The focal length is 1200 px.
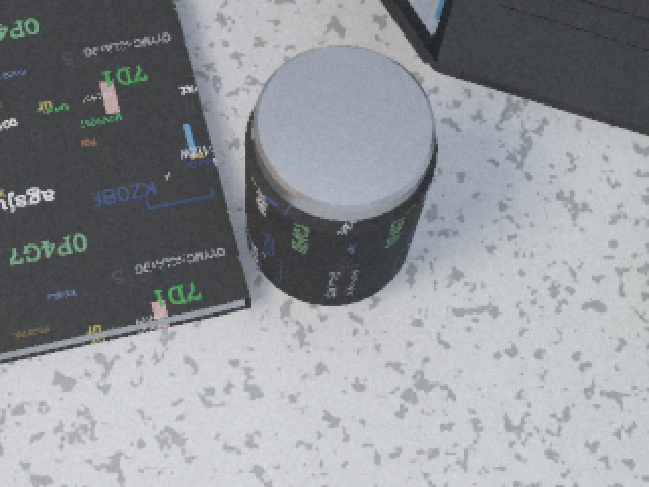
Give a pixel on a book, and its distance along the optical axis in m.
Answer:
(33, 132), 0.643 m

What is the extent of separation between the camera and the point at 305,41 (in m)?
0.69

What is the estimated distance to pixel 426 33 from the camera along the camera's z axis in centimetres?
67.0

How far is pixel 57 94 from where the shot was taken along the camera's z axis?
25.69 inches

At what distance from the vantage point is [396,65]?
548mm

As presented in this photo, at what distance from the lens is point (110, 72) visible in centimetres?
65.9

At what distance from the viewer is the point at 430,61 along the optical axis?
681 millimetres

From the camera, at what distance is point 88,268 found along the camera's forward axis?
0.62 m
